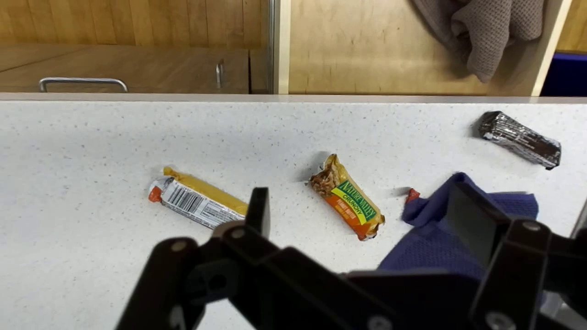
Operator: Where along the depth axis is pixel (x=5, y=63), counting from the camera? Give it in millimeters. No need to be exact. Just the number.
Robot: 667
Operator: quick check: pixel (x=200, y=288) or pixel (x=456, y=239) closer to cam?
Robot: pixel (x=200, y=288)
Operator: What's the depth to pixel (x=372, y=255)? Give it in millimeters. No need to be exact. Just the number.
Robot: 467
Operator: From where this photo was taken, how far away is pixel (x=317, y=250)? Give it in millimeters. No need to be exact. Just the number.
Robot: 450
